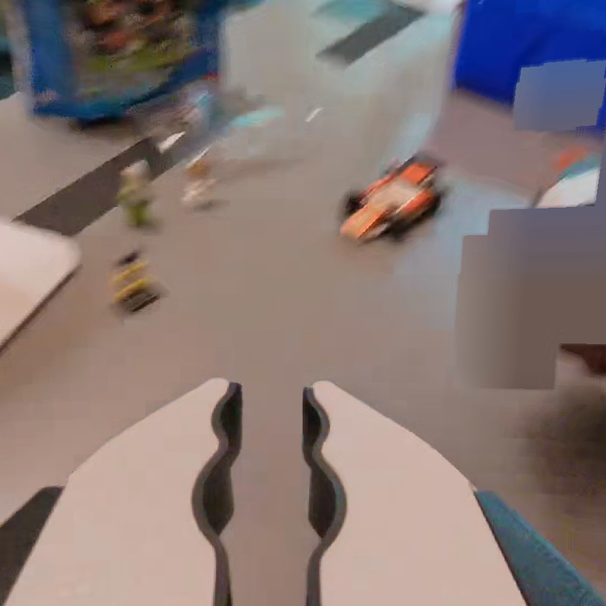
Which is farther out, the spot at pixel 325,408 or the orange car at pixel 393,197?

orange car at pixel 393,197

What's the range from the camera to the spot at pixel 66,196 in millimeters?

495

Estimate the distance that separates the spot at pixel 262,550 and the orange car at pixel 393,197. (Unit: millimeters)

342

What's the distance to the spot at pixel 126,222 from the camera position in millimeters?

480

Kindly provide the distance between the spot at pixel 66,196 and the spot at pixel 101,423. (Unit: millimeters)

239

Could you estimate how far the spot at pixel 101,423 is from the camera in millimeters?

323

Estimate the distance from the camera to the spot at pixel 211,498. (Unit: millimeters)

92

